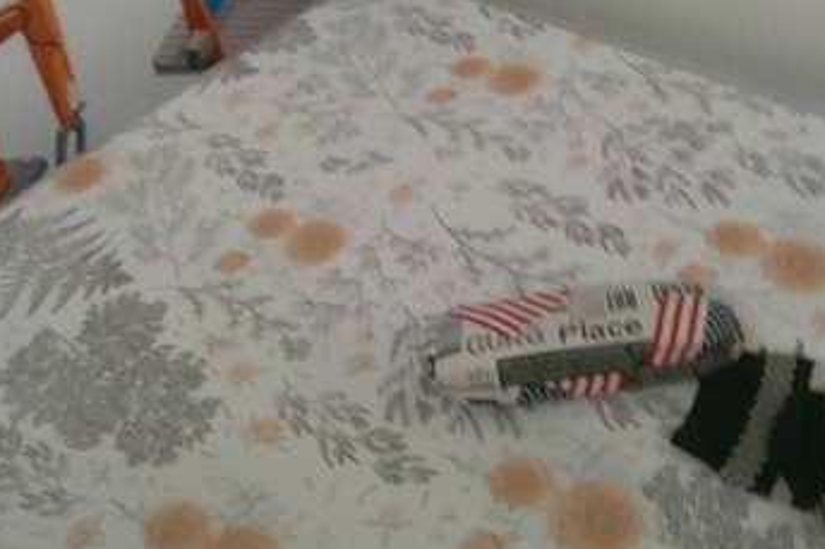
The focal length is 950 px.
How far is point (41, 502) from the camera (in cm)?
49.6
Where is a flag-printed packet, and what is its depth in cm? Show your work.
Pixel: (607, 336)
Opposite edges: (425, 360), (737, 323)
Apparent size = sqrt((737 - 425)^2 + (360 - 323)^2) = 314 px
Actual size ≈ 16.0 cm
Distance from the camera = focal length * actual size / apparent size = 950 * 16.0 / 314 = 48.4 cm
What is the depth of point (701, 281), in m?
0.53
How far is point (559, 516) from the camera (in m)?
0.44
